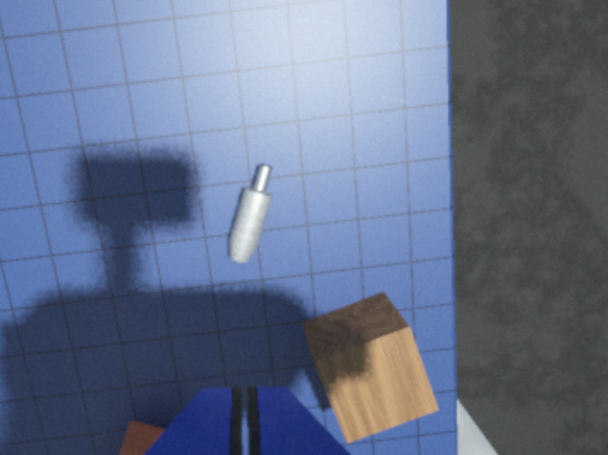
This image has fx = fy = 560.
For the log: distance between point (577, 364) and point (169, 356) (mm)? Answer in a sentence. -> From point (577, 364) to point (169, 356) it is 1261 millimeters.
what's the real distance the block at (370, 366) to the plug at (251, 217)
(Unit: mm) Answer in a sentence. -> The actual distance between the block at (370, 366) and the plug at (251, 217) is close to 73 millimeters.
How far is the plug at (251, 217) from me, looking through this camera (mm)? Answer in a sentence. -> The plug at (251, 217) appears at a camera distance of 219 millimeters.
